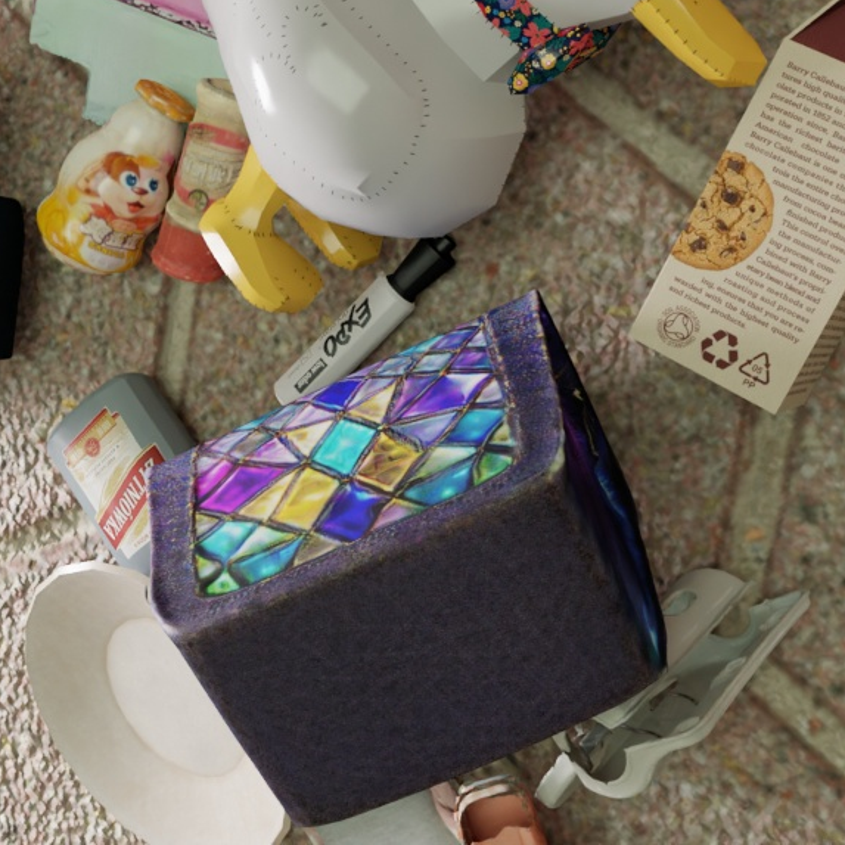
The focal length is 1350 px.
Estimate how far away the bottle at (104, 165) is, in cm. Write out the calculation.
Edge pixels: (165, 86), (72, 268)
Actual span ~ 11.3 cm
Apparent span = sqrt((165 - 72)**2 + (268 - 86)**2) = 204 px
Distance = focal length * actual span / apparent span = 1350 * 11.3 / 204 = 74.8 cm
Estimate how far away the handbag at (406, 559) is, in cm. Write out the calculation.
Edge pixels: (189, 667), (623, 474)
Actual span ~ 21.4 cm
Apparent span = sqrt((623 - 189)**2 + (667 - 474)**2) = 475 px
Distance = focal length * actual span / apparent span = 1350 * 21.4 / 475 = 60.8 cm
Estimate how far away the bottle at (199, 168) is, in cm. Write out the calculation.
Edge pixels: (223, 79), (183, 281)
Actual span ~ 11.1 cm
Apparent span = sqrt((223 - 183)**2 + (281 - 79)**2) = 206 px
Distance = focal length * actual span / apparent span = 1350 * 11.1 / 206 = 72.7 cm
